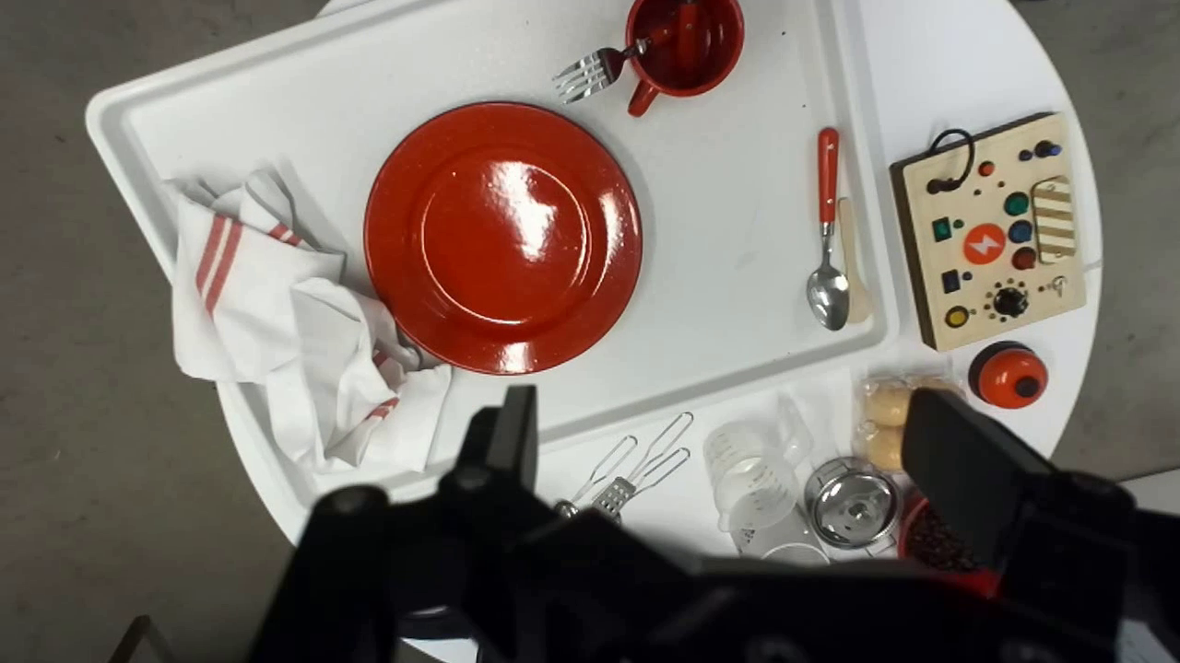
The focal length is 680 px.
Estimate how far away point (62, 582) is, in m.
1.629
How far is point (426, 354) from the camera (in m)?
0.677
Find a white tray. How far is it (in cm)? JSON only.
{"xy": [738, 194], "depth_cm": 63.6}
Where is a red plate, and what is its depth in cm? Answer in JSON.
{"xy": [501, 239], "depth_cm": 63.9}
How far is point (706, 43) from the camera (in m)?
0.553
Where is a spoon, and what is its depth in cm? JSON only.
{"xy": [827, 239], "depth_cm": 64.7}
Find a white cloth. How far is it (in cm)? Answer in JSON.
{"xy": [250, 275], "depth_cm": 60.6}
